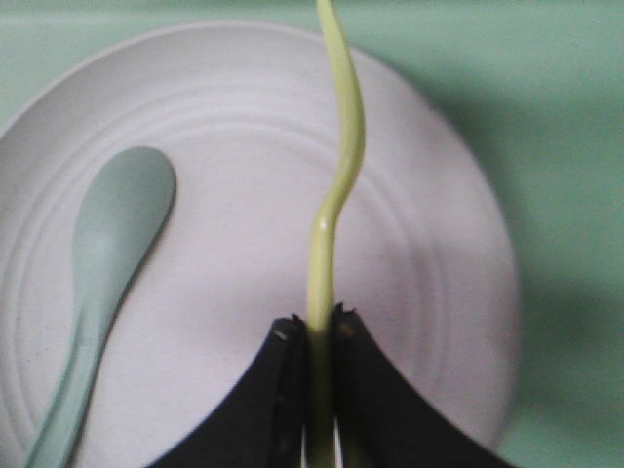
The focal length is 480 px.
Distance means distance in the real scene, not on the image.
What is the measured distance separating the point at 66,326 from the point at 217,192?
85 millimetres

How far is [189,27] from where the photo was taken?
187mm

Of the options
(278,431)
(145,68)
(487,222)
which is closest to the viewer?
(278,431)

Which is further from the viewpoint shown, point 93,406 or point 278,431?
point 93,406

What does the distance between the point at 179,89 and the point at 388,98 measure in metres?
0.087

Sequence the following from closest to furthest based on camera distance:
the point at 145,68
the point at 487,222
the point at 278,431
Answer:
the point at 278,431 → the point at 487,222 → the point at 145,68

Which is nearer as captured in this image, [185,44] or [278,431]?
[278,431]

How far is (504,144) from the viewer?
0.655 ft

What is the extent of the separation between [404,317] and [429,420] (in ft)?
0.396

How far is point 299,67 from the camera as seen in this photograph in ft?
0.623

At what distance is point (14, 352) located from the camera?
0.209 m

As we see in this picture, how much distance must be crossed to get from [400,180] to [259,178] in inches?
2.34

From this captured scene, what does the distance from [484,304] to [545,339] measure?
41 mm

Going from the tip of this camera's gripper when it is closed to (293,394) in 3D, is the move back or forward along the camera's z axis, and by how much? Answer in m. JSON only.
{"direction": "back", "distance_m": 0.034}

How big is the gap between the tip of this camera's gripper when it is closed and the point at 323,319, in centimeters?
0.9

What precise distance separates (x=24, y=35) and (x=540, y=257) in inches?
9.96

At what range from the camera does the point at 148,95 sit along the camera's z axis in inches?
7.98

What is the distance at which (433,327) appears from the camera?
183mm

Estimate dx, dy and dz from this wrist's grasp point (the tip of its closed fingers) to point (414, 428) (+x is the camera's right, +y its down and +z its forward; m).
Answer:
(0.012, -0.003, -0.047)

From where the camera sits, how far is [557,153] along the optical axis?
19.7 cm

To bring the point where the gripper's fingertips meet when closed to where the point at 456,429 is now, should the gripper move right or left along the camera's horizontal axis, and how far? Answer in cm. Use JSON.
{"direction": "right", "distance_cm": 1.8}

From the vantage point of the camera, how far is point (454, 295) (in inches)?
7.02

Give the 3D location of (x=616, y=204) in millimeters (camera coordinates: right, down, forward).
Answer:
(122, -7, 192)

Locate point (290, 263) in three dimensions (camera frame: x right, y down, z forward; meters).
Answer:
(-0.008, 0.017, 0.202)

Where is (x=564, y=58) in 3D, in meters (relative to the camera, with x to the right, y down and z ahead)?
(0.106, -0.068, 0.201)

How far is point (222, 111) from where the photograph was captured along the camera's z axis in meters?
0.207
